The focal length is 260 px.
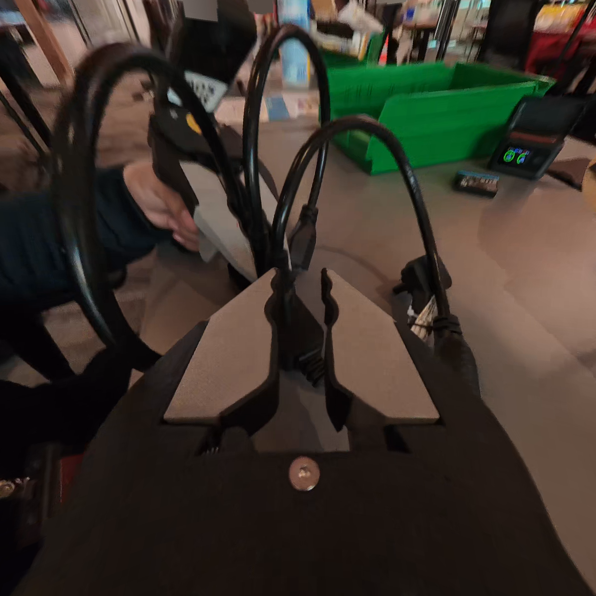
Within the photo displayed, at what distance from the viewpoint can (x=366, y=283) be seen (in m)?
0.257

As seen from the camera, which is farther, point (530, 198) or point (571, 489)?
point (530, 198)

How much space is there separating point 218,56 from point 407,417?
240mm

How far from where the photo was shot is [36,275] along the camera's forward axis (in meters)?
0.294

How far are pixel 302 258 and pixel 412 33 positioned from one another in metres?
5.495

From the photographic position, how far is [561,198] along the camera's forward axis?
353mm

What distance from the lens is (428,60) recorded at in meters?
3.817

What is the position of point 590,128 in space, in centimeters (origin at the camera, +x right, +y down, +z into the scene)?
(158.8, -92.4, 137.3)

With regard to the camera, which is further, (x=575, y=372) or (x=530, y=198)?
(x=530, y=198)

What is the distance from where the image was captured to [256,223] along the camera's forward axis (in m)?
0.171

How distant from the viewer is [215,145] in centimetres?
15.0

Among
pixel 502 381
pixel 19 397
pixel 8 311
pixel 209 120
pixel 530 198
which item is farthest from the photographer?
pixel 530 198

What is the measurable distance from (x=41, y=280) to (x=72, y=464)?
201 millimetres

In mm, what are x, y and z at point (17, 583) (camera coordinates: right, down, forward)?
(-200, 204, 192)

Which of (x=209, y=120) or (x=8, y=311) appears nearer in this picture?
(x=209, y=120)

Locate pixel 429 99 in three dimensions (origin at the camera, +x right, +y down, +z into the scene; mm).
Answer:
(173, -263, 337)

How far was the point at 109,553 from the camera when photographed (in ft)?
0.135

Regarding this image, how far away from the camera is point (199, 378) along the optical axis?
7.3cm

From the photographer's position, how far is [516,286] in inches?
9.83

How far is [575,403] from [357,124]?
237mm

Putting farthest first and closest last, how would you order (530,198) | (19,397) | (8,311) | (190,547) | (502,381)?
(530,198)
(8,311)
(19,397)
(502,381)
(190,547)

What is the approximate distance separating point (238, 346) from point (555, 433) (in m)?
0.214

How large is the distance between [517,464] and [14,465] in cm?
33.6
